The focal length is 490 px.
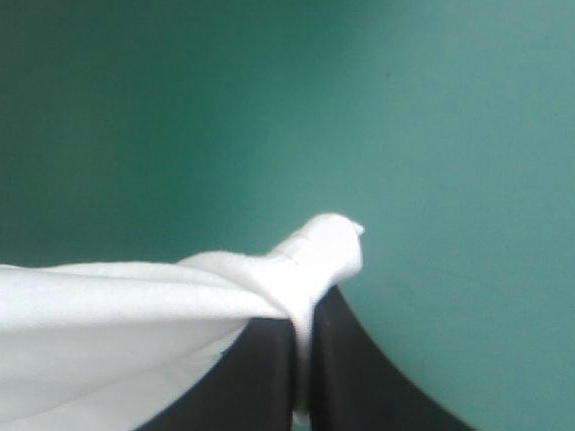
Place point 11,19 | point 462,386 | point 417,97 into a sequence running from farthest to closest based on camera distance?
point 11,19 > point 417,97 > point 462,386

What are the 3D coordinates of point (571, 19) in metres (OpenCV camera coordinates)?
(0.205, -0.142, 0.348)

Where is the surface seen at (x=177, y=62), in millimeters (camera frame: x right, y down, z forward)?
(-87, -120, 384)

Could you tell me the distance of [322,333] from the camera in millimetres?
93

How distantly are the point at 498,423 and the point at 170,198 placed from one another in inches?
9.68

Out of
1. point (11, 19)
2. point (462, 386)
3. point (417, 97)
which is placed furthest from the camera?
point (11, 19)

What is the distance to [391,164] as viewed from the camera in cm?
33.4

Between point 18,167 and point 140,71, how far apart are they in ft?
0.378

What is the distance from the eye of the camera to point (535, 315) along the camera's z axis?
293 millimetres

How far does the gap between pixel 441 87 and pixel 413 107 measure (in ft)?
0.083

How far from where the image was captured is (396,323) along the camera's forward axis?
303mm

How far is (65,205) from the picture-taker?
35.9 cm

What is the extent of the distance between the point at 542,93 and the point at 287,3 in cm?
20.2

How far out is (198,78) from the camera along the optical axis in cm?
37.6

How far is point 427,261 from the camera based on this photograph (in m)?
0.311

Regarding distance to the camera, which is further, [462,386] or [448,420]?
[462,386]

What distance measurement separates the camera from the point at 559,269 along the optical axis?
29.8 cm

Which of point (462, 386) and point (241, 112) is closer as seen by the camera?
point (462, 386)

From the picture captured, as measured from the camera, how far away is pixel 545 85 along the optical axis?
1.099 feet

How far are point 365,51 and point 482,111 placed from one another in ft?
0.314

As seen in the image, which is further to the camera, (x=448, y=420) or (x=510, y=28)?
(x=510, y=28)

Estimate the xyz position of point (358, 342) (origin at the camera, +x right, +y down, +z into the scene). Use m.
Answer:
(0.013, 0.023, 0.090)

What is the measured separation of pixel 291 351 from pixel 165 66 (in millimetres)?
339
